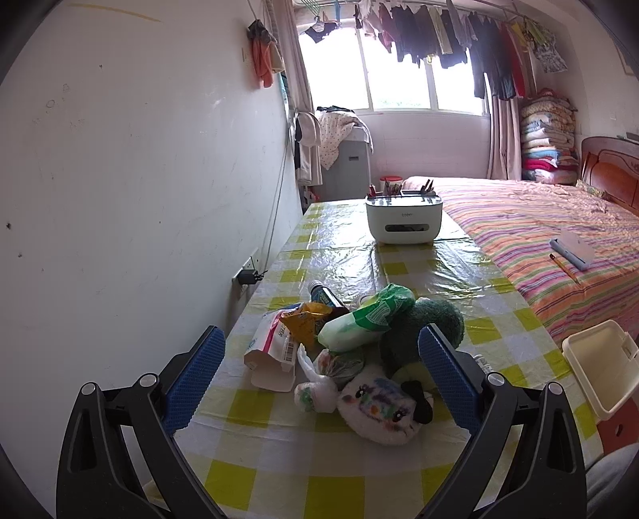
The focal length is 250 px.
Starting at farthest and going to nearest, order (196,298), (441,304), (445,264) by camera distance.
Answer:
(196,298)
(445,264)
(441,304)

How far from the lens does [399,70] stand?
6.769 ft

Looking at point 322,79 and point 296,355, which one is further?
point 322,79

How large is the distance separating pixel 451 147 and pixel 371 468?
3.070m

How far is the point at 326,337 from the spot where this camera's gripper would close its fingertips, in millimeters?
136

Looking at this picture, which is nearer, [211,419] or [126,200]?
[211,419]

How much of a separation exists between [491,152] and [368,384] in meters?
3.150

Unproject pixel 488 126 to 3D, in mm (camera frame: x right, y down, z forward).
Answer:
(2022, -1643, 2119)

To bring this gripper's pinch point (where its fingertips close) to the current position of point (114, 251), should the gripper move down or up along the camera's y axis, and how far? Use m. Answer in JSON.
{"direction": "up", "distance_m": 0.055}

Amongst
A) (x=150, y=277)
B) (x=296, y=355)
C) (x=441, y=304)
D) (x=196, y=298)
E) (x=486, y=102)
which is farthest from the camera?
(x=486, y=102)

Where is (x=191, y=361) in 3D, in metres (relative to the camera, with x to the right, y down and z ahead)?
(-0.050, 0.038, 0.080)

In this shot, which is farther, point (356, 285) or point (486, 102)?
point (486, 102)

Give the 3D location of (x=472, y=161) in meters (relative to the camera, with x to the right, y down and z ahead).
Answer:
(1.834, -1.224, 2.381)

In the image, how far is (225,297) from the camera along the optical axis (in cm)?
75.9

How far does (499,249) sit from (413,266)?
283 millimetres

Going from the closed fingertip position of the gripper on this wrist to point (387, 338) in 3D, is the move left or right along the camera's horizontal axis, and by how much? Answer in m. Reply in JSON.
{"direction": "right", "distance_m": 0.072}

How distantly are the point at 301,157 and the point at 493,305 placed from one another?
1.653 metres

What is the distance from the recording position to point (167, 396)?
61 mm

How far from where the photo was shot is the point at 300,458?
19.9 cm

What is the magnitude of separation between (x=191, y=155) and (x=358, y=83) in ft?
8.084

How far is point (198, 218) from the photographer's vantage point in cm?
63.6

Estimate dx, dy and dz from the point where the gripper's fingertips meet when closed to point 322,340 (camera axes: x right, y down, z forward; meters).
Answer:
(0.002, 0.052, 0.133)

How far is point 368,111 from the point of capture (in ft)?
7.664

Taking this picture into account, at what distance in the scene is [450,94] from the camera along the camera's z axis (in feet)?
6.915

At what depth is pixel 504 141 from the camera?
78.59 inches

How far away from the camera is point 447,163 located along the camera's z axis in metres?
2.467

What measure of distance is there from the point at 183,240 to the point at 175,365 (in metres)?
0.588
